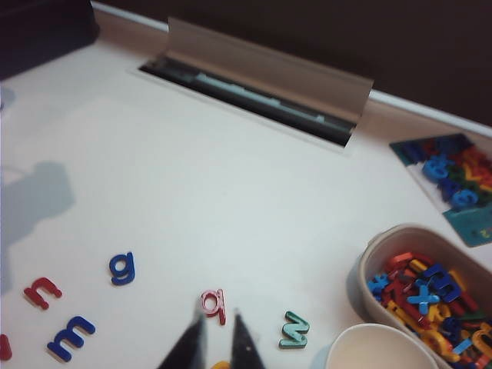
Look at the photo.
**Question:** How far up or down in the gripper frame must the TCP shift to be aligned with the bowl seen at column 378, row 346?
**Answer:** 14.7 cm down

**Question:** Am I to the right of the bowl seen at column 378, row 346, meaning I should slide left? True or false?
**Answer:** false

**Question:** How much approach distance remains between the fingertips and the bowl seen at column 378, row 346?
**Answer:** 9.2 cm

